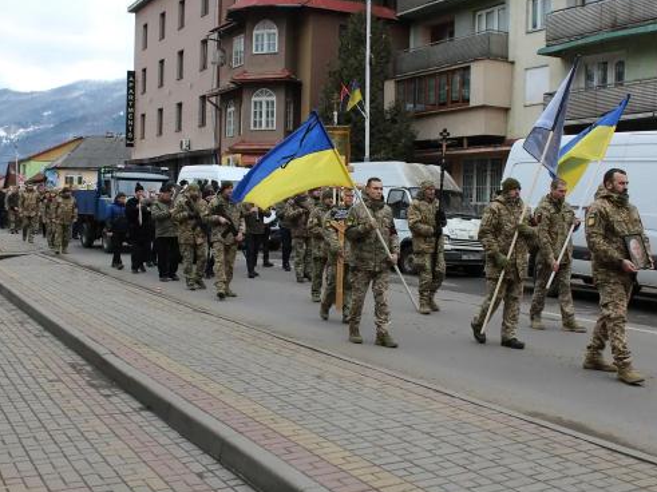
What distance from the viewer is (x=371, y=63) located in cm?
3288

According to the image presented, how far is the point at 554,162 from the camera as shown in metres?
9.85

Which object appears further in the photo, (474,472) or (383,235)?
(383,235)

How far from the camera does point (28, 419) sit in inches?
235

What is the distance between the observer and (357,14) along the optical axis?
1305 inches

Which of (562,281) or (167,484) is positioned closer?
(167,484)

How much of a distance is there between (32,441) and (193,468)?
125 cm

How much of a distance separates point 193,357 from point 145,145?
152ft

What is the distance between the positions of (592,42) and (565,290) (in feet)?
59.6

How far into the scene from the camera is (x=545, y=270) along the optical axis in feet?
34.8

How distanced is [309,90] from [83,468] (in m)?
32.6

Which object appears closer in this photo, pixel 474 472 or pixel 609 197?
pixel 474 472

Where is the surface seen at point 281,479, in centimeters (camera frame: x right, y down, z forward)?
(-26, 127, 439)

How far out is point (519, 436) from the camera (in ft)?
17.5

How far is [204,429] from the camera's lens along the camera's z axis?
5.35m

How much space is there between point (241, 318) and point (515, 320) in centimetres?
372

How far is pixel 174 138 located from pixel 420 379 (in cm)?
4208

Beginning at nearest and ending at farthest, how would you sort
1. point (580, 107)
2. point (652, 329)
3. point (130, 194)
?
point (652, 329) → point (130, 194) → point (580, 107)

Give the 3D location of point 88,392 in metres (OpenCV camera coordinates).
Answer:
(-2.04, 1.25, 6.85)

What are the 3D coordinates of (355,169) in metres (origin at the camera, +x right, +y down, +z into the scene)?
(0.71, -2.04, 21.31)

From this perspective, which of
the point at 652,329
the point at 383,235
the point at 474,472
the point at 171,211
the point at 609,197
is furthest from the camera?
the point at 171,211

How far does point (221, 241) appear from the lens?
1309cm

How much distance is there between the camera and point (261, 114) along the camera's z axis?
1481 inches
